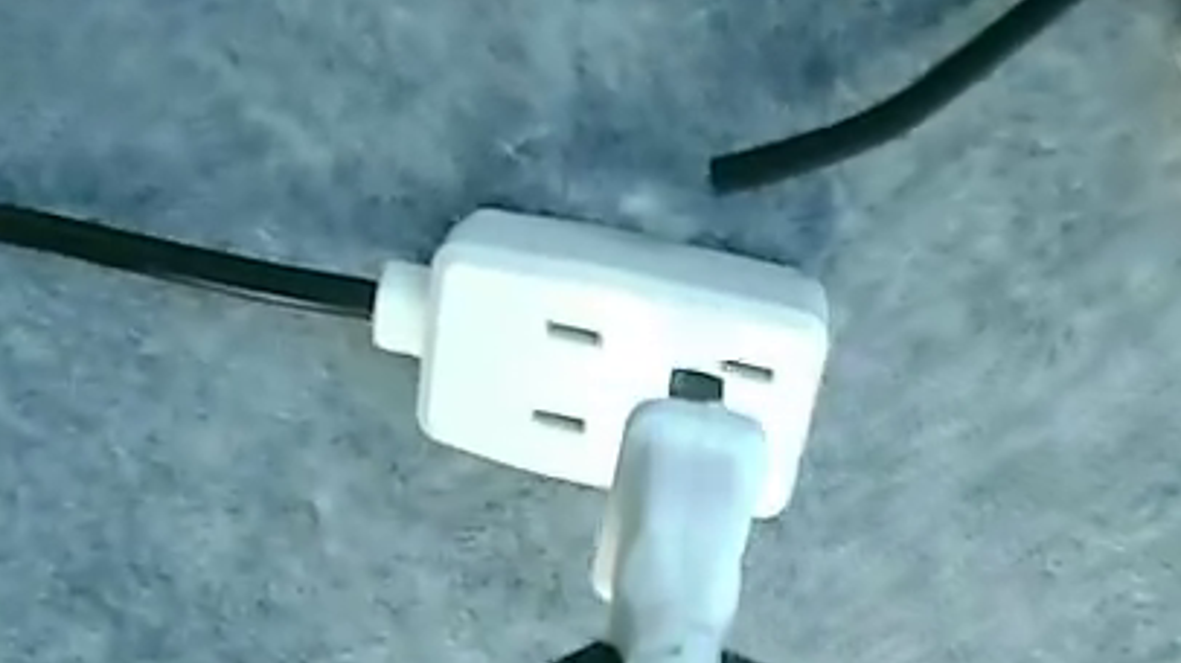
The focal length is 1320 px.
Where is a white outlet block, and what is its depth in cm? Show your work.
Location: (542, 324)
Edges: (377, 309), (812, 403)
Size in the image = sqrt((812 - 377)^2 + (403 - 309)^2) = 445 px
True size: about 6.1 cm
Distance from the camera = focal length * true size / size in the image = 1320 * 6.1 / 445 = 18.1 cm
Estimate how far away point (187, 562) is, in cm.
20.8
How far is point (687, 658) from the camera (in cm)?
12.3
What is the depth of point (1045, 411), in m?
0.20
